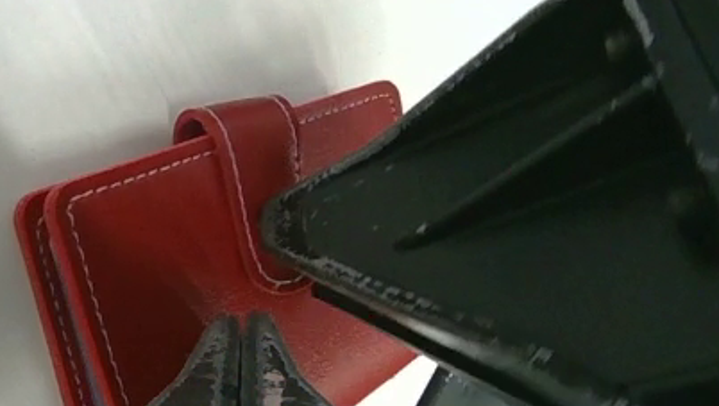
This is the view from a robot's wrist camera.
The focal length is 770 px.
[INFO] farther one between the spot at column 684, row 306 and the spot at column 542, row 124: The spot at column 542, row 124
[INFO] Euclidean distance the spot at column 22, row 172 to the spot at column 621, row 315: 10 centimeters
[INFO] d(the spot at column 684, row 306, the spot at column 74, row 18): 11 centimeters
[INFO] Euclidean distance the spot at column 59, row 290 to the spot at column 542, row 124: 9 centimeters
